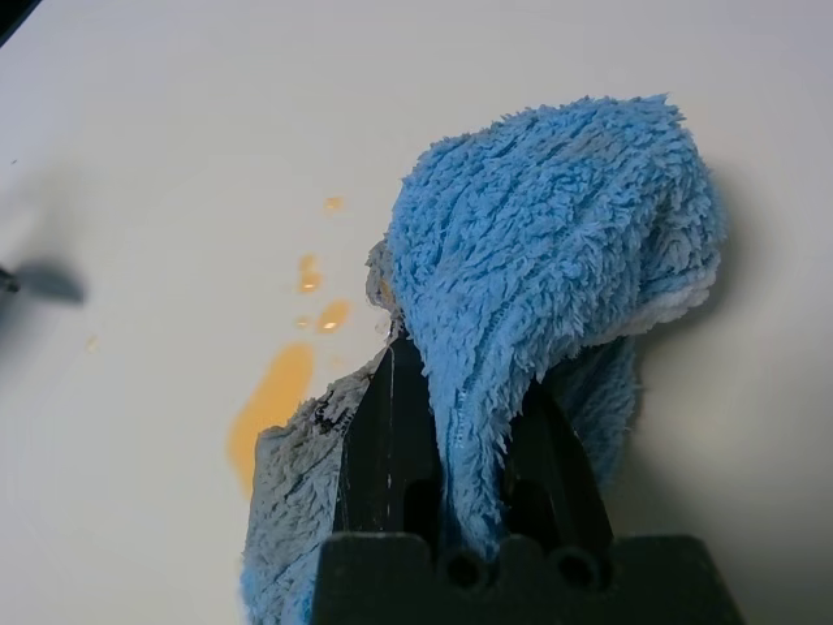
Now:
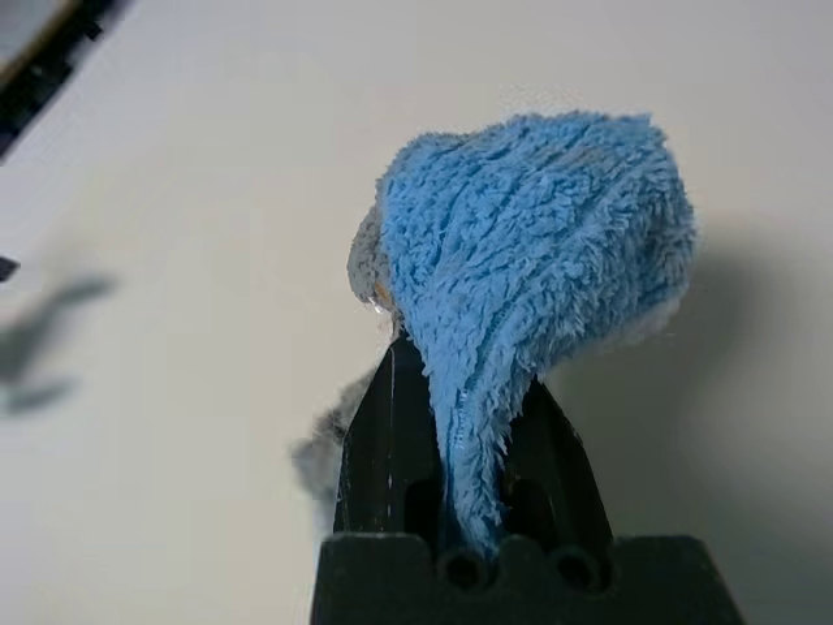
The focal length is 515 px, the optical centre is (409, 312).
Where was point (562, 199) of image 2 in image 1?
moved
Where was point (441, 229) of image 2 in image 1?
moved
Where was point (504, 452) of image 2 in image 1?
on the gripper
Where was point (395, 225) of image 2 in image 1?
moved
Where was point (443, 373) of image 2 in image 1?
moved
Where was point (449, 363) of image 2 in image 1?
moved
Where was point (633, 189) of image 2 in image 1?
moved
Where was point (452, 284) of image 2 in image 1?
moved
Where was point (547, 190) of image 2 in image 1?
moved
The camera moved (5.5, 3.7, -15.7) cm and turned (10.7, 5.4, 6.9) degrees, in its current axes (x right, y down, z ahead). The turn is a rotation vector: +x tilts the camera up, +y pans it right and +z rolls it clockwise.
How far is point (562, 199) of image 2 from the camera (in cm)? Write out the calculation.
Same point in image 1: it moved, so can't triangulate
Estimated depth ≈ 9.2 cm
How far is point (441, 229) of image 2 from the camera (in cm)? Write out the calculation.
Same point in image 1: it moved, so can't triangulate
Estimated depth ≈ 9.7 cm
